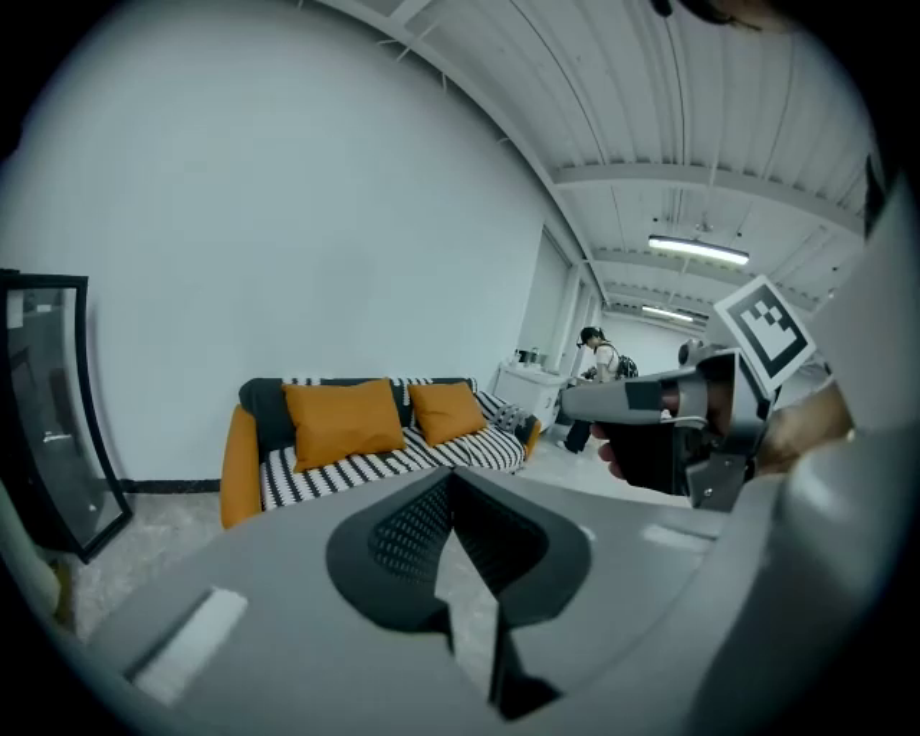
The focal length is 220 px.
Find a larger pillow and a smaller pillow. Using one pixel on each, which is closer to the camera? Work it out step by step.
Larger pillow: pixel (345, 419), depth ≈ 84.7 cm
Smaller pillow: pixel (449, 410), depth ≈ 127.8 cm
Depths: 84.7 < 127.8
Answer: larger pillow
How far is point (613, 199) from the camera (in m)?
1.676
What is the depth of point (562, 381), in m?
2.246
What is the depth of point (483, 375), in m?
1.946
